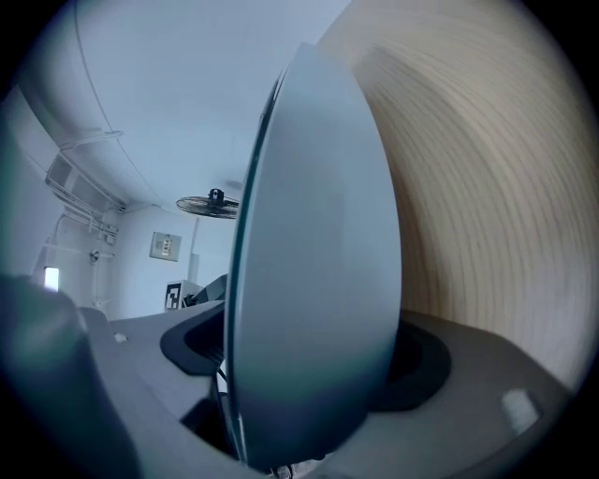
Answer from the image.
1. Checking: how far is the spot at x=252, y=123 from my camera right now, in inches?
Somewhere near 29.7 inches.
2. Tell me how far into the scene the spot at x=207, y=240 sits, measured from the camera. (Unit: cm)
It's about 249.9 centimeters away.
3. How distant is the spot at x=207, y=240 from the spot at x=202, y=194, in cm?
Around 115.4 centimeters, point to point.
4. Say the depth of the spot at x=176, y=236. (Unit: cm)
It's 218.0 centimeters away.
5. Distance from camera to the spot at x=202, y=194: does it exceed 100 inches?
no
